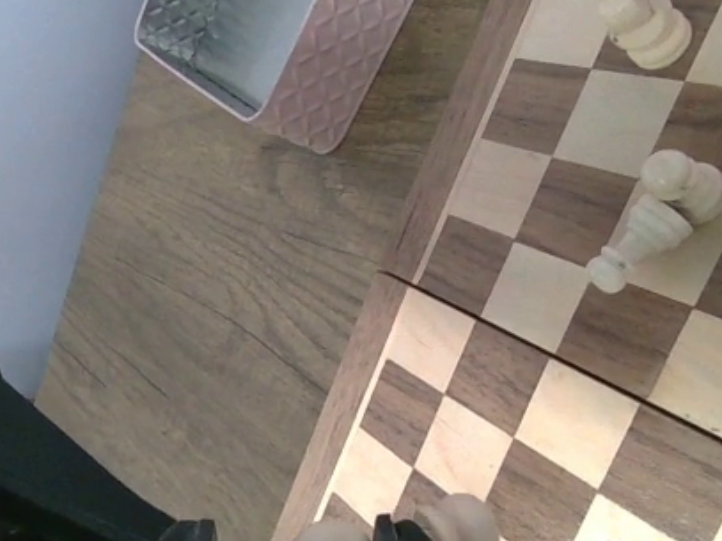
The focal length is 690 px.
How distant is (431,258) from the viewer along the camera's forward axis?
26.4 cm

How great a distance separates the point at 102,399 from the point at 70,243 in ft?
0.63

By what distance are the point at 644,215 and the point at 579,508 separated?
3.39 inches

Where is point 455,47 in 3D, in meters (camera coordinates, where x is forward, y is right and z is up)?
(0.312, 0.040, 0.097)

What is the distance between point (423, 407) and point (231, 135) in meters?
0.24

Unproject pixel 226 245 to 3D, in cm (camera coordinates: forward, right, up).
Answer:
(40.4, -8.0, 1.5)

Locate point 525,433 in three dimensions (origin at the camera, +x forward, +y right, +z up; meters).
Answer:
(0.224, 0.052, -0.052)

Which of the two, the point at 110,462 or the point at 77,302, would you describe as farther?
the point at 77,302

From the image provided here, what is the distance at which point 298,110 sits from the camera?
32.7 cm

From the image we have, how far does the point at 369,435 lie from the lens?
0.27m

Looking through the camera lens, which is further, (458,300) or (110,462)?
(110,462)

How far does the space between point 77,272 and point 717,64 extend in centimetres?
47.2

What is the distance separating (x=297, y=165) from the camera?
371mm

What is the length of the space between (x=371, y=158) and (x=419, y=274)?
0.09 meters

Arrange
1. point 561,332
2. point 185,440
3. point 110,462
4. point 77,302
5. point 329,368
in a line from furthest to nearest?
1. point 77,302
2. point 110,462
3. point 185,440
4. point 329,368
5. point 561,332

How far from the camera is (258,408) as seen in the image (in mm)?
355

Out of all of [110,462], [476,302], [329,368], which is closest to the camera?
[476,302]

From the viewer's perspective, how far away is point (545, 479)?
21.6 cm

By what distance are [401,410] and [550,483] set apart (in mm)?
63

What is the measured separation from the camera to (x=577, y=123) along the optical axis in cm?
23.5

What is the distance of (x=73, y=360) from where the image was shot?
51.9 centimetres

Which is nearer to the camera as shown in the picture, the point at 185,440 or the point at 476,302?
the point at 476,302

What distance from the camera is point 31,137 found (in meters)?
0.56
